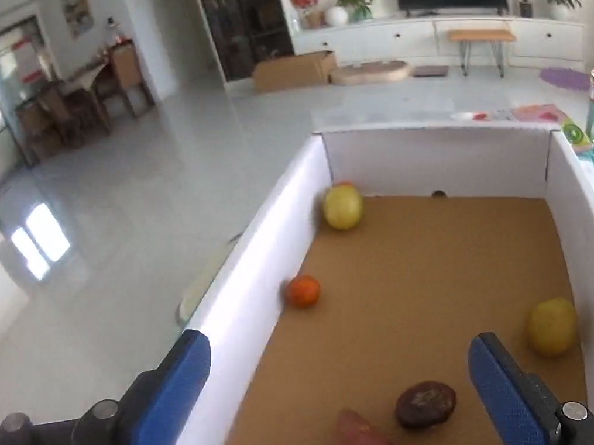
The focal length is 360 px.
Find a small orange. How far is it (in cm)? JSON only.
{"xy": [304, 291], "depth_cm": 34.2}
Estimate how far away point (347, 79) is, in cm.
245.1
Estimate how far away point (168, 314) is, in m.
1.233
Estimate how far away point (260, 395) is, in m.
0.286
